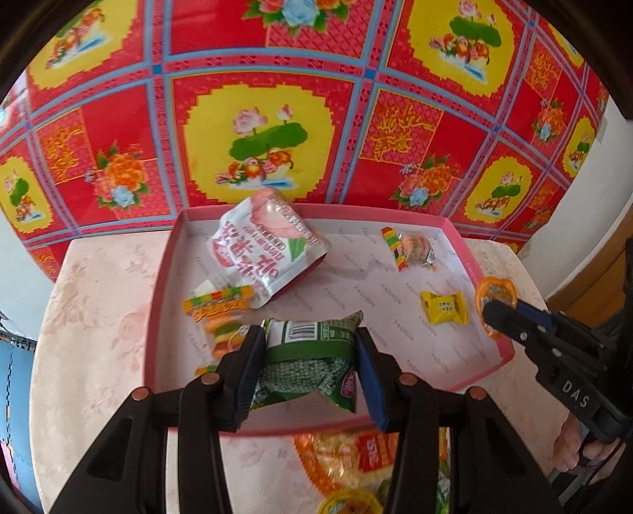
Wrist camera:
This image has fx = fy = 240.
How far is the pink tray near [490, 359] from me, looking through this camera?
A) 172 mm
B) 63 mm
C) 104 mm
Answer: A
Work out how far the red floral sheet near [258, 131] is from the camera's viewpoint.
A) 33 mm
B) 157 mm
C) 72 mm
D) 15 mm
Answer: B
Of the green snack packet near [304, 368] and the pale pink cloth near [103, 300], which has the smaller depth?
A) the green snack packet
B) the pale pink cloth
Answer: A
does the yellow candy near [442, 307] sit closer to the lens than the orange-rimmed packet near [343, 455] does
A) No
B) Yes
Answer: A
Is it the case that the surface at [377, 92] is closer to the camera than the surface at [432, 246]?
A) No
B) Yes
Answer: B
